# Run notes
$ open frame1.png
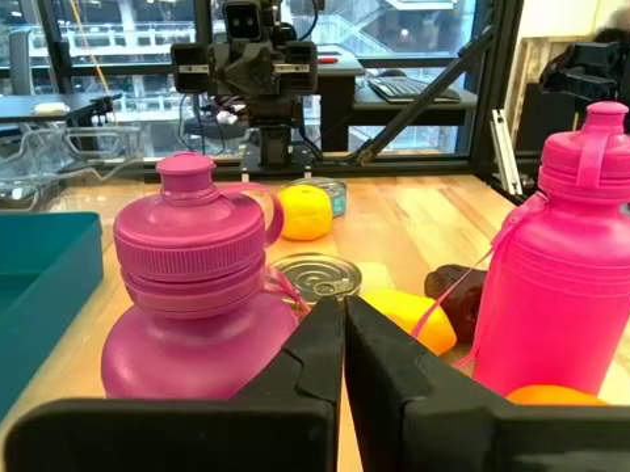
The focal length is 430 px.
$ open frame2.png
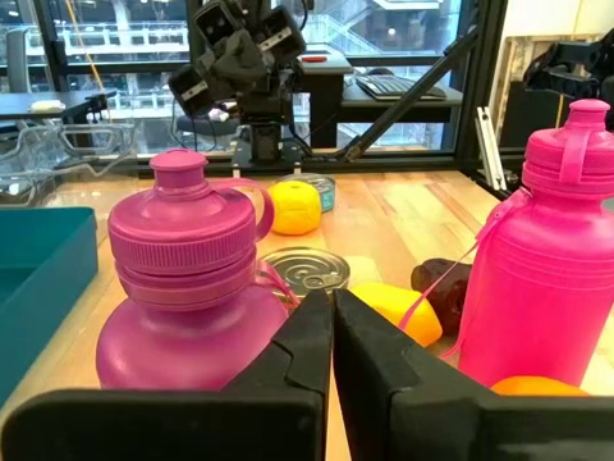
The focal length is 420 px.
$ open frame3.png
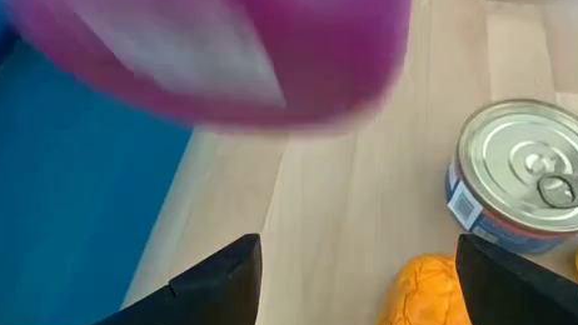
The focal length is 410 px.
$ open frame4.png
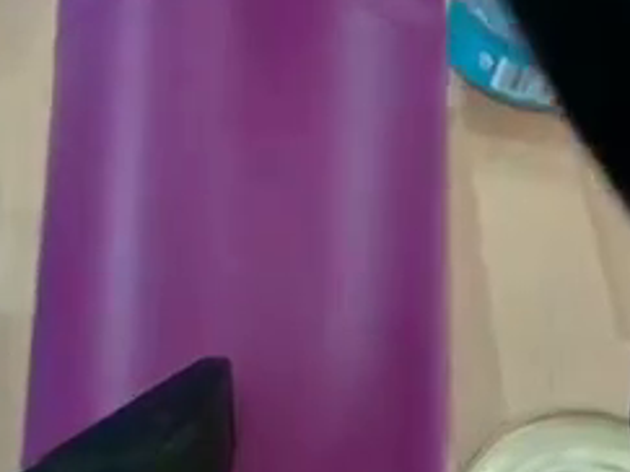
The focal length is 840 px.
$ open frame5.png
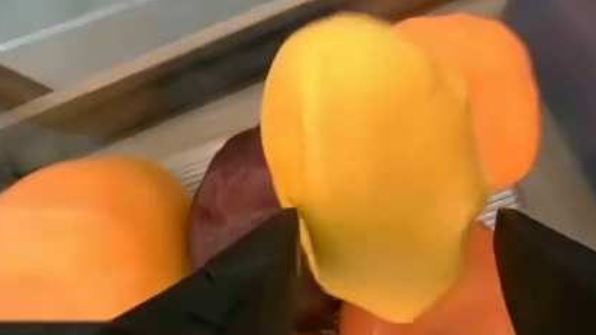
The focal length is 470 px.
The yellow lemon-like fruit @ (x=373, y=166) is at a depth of 4.0 inches.
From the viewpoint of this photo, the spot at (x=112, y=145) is 9.8 inches away.
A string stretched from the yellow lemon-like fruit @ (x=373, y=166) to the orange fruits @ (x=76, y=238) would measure 4.2 inches.
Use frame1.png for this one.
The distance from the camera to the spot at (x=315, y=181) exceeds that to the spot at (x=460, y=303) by 8.8 inches.
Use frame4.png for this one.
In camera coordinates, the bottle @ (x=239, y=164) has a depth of 4.9 inches.
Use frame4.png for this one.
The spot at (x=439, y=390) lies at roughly 5.1 inches from the camera.
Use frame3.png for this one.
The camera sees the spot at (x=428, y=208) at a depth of 9.9 inches.
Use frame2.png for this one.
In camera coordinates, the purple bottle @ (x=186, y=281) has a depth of 4.6 inches.
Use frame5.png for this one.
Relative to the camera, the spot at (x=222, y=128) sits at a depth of 9.6 inches.
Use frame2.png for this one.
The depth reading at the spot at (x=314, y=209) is 19.8 inches.
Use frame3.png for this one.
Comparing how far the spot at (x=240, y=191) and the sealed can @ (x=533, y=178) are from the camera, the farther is the spot at (x=240, y=191).
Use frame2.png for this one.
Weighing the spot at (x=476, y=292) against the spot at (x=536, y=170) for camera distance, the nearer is the spot at (x=536, y=170).
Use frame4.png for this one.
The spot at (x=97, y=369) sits 4.8 inches from the camera.
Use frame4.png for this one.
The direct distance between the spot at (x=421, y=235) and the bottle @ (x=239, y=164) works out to 1.2 inches.
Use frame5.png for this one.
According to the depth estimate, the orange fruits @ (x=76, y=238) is 6.3 inches from the camera.
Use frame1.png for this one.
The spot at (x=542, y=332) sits 10.2 inches from the camera.
